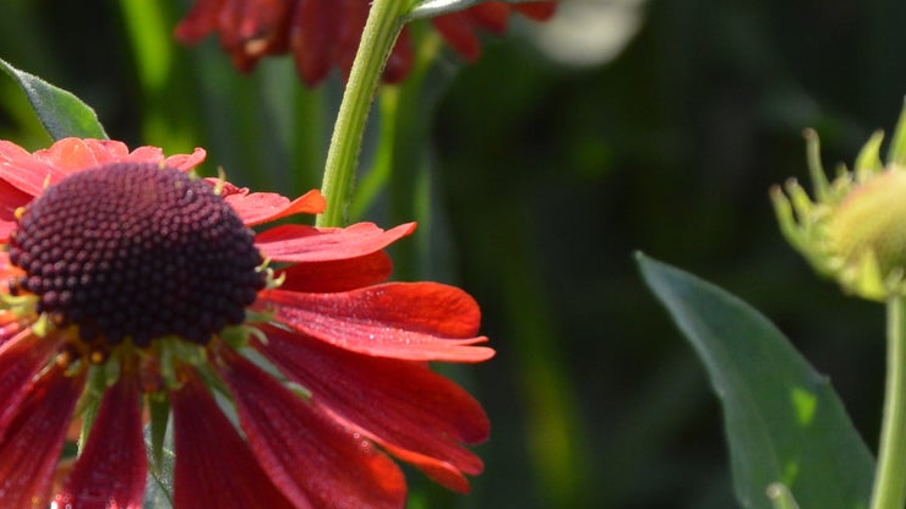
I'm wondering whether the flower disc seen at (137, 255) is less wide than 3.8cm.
Yes
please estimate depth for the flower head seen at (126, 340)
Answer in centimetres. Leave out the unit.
30.4
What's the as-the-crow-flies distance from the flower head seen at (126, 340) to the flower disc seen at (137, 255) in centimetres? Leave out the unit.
0.7
